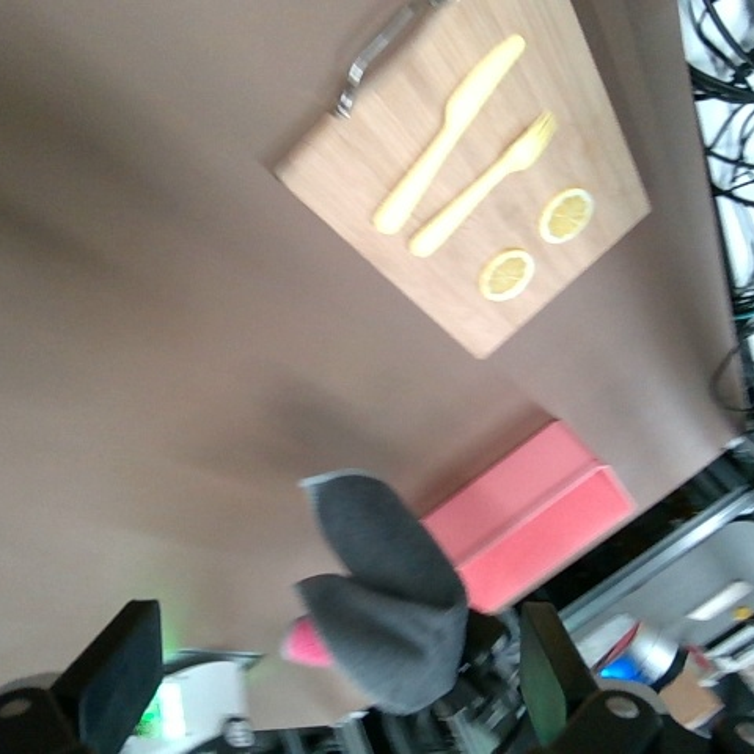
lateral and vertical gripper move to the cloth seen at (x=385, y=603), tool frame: right: 0.5 in / down: 5.6 in
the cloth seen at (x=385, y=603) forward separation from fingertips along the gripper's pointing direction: 12.4 in
